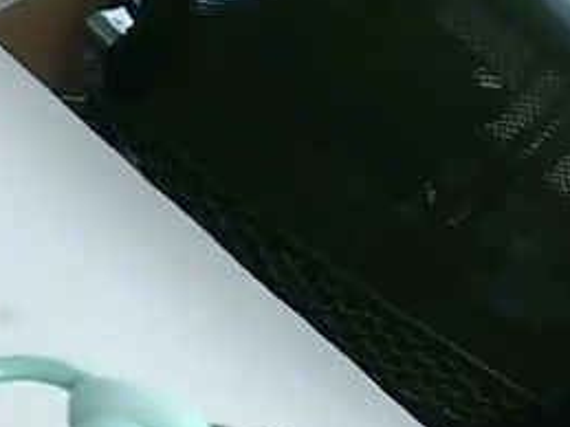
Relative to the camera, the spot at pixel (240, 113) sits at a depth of 65.2 centimetres.
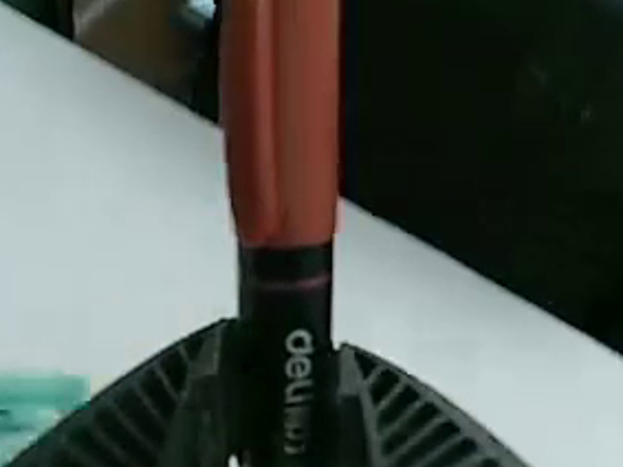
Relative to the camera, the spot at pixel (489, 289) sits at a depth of 58.7 centimetres.
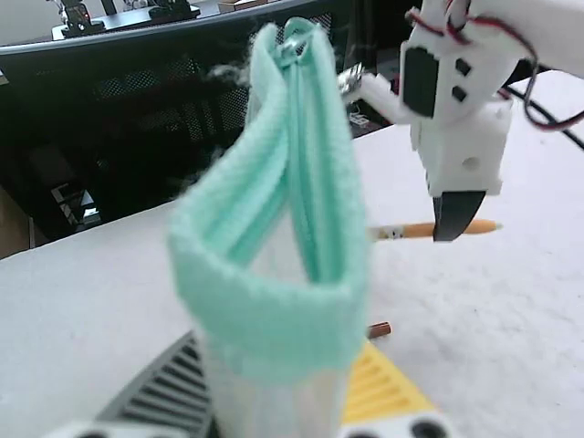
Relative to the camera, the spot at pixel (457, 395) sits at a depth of 27.0 centimetres.
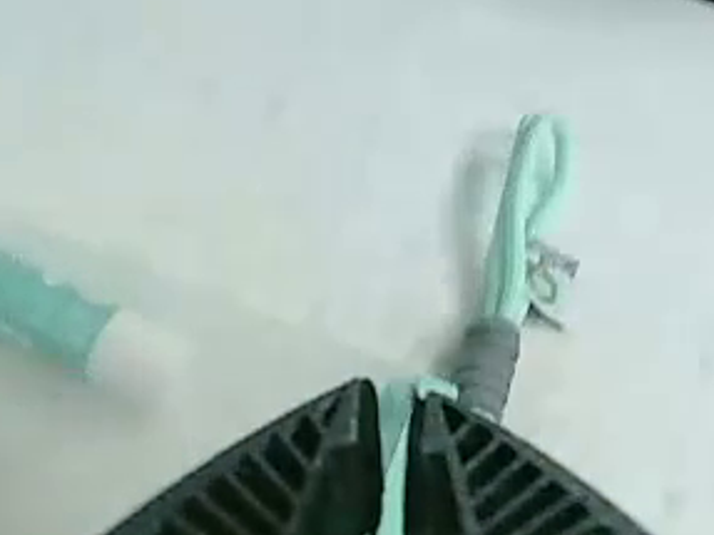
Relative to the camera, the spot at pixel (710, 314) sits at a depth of 36.2 centimetres.
